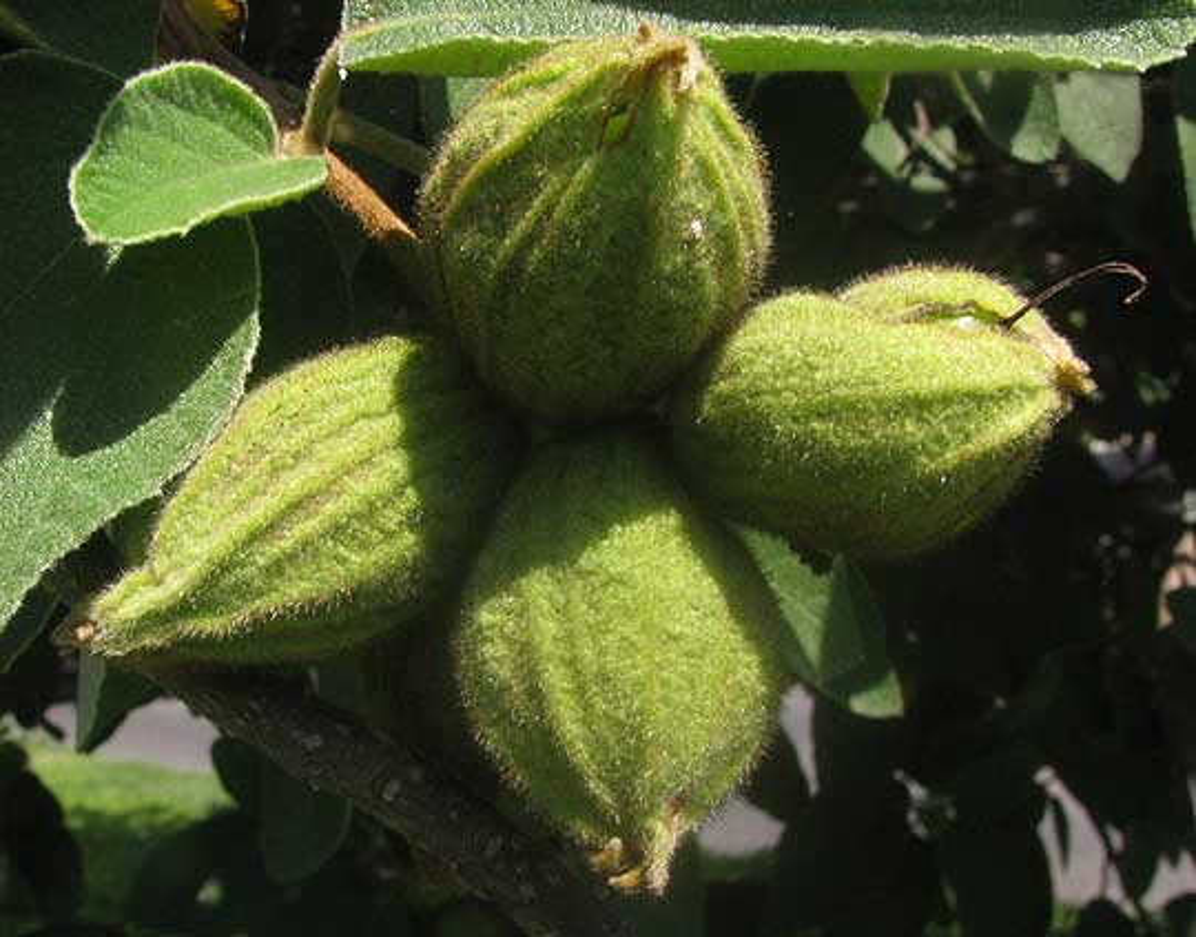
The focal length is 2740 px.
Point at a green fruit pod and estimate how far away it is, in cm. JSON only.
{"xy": [619, 652], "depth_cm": 17.9}
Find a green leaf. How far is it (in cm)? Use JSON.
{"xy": [182, 158], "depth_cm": 18.4}
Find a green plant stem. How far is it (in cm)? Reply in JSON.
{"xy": [322, 105], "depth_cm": 19.2}
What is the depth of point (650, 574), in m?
0.180
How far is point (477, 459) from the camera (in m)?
0.189
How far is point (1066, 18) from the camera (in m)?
0.191
